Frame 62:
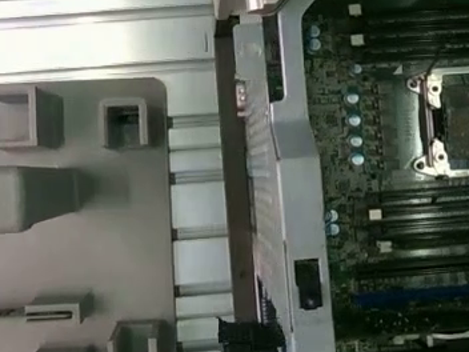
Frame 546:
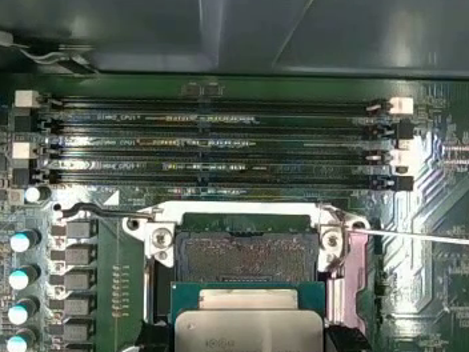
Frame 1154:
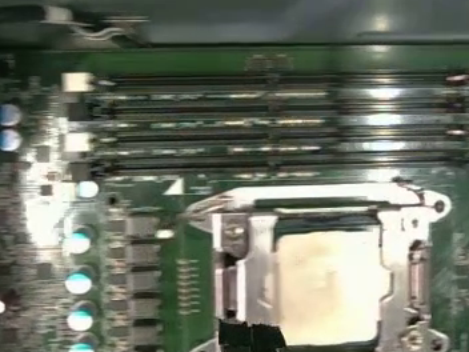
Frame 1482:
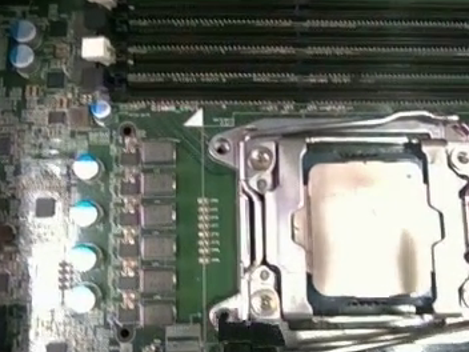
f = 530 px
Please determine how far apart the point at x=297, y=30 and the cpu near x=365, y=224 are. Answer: Roughly 7.1 cm
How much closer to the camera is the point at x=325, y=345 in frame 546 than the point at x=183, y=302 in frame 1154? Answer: 5.3 cm
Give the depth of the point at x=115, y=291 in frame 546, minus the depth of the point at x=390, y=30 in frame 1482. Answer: 3.3 cm
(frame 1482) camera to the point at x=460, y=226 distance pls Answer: Roughly 18.0 cm
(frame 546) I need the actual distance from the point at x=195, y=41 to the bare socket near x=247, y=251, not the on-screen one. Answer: Roughly 9.1 cm
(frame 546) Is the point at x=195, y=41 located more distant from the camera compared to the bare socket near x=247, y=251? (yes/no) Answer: No
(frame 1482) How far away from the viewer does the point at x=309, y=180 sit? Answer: Roughly 17.6 cm
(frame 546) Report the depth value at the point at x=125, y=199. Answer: Roughly 22.2 cm
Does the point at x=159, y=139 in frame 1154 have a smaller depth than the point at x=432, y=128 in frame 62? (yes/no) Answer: Yes
